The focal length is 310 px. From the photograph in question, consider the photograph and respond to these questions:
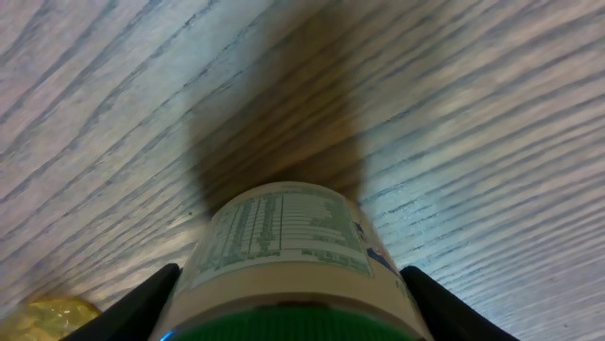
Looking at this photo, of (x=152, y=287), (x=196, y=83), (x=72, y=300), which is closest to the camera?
(x=152, y=287)

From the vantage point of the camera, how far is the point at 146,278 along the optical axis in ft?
0.450

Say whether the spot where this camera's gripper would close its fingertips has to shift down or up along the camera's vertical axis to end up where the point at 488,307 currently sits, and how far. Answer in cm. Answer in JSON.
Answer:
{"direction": "down", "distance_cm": 3.1}

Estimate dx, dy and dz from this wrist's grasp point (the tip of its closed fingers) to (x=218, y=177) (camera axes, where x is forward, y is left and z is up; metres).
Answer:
(0.021, 0.030, 0.032)

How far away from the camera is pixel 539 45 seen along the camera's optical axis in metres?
0.095

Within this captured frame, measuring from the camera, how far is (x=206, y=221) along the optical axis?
0.409 feet

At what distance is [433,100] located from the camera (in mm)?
103

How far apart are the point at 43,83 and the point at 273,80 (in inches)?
3.02

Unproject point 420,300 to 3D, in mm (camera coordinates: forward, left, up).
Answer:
(72, -28, -31)

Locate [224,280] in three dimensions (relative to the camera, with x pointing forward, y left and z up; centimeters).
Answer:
(6.7, 1.6, -2.4)

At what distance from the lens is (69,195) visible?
0.392 feet

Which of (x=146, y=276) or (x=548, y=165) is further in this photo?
(x=146, y=276)

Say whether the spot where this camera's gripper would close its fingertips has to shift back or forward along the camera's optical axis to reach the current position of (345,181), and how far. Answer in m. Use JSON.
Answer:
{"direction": "forward", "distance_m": 0.022}

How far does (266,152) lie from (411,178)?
5.5 cm

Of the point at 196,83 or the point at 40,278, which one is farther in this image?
the point at 40,278

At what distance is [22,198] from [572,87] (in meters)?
0.205

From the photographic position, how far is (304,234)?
0.079 metres

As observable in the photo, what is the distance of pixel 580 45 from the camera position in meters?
0.095

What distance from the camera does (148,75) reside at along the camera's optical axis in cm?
10.0

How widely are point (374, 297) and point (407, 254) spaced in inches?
2.92

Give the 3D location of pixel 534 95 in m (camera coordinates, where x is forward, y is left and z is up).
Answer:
(0.102, -0.079, 0.025)

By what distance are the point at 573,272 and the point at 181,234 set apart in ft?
0.566

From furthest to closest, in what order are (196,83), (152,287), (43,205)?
(43,205)
(196,83)
(152,287)

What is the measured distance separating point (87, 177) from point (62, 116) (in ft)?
0.079

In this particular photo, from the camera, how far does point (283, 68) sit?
99 millimetres

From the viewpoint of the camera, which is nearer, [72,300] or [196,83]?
[196,83]

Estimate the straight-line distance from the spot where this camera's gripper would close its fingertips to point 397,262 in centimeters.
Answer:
5.9
